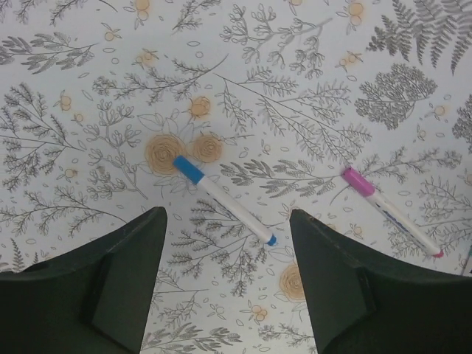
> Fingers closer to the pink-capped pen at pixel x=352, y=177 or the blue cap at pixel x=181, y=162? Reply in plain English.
When the blue cap at pixel x=181, y=162 and the pink-capped pen are compared by distance to the fingertips, the closer is the blue cap.
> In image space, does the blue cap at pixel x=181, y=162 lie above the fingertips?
Yes.
